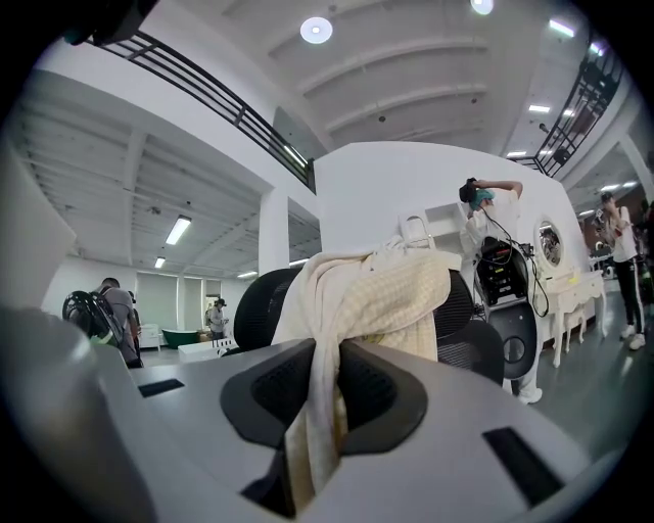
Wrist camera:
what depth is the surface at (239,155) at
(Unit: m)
1.172 m
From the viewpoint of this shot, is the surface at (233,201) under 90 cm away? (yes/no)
No
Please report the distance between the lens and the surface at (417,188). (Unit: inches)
68.1 in
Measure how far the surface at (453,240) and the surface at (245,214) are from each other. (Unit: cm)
294.5 cm
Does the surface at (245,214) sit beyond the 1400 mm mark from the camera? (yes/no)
Yes
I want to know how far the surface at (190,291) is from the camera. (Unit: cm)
414.8 cm
